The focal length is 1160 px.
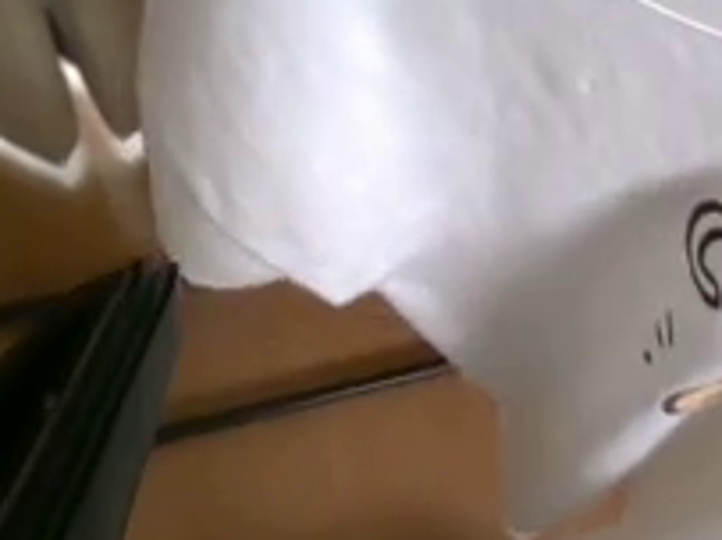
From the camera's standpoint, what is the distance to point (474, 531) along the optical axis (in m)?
1.243

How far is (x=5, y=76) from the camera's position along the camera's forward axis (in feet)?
3.888

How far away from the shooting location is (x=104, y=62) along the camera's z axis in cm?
117.1

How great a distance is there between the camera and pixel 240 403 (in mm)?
1274

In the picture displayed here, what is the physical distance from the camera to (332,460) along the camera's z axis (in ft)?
4.143

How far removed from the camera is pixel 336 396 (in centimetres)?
128.5
